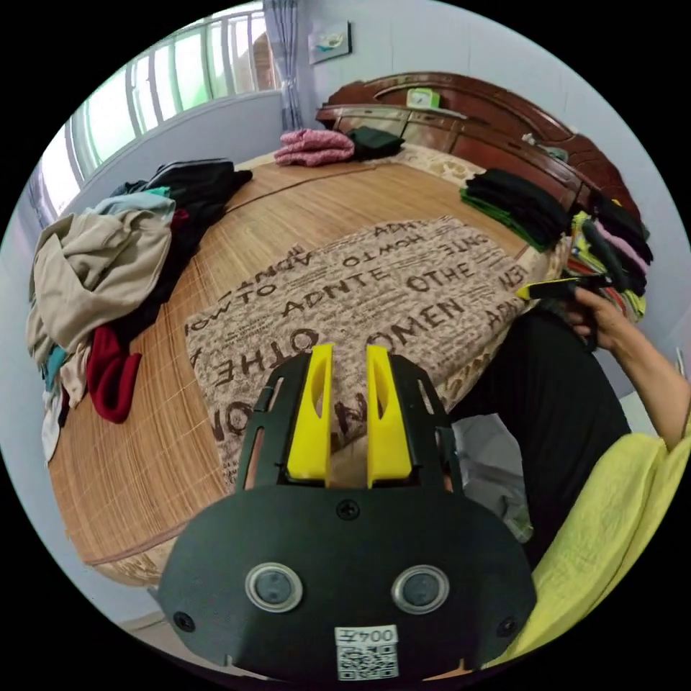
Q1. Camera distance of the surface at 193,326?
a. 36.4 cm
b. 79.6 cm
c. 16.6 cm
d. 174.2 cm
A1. a.

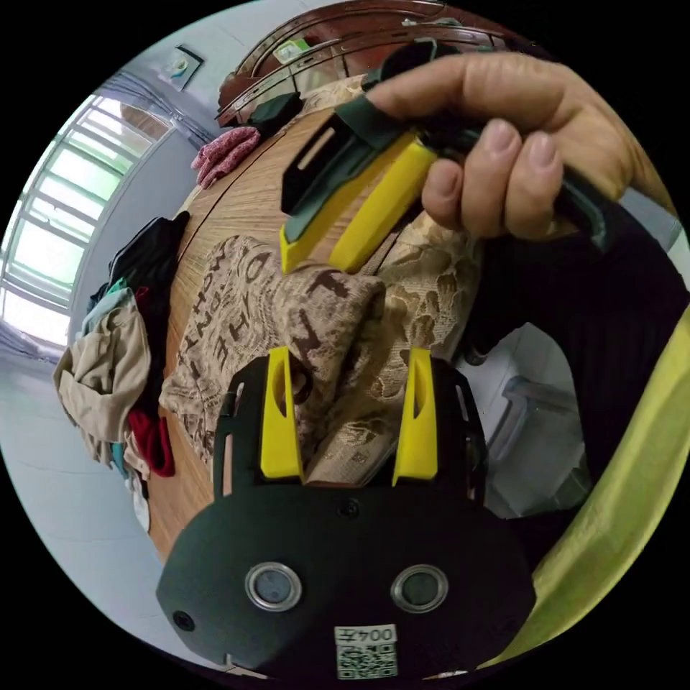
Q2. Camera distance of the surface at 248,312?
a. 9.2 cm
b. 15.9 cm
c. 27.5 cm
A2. c.

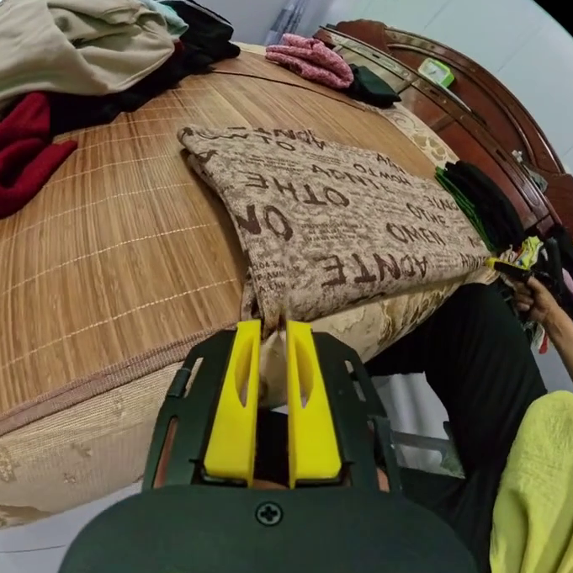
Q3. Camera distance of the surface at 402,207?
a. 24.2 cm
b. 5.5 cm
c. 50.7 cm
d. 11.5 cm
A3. c.

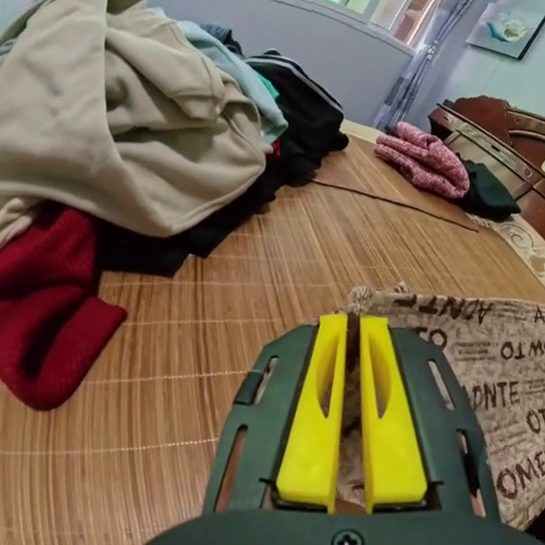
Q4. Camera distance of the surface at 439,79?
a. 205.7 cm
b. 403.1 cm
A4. a.

